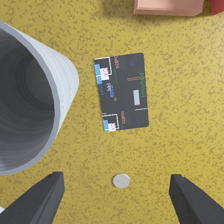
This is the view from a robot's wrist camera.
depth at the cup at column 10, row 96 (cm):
16.6
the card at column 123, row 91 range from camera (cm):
19.7
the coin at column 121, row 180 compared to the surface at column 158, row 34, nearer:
surface at column 158, row 34
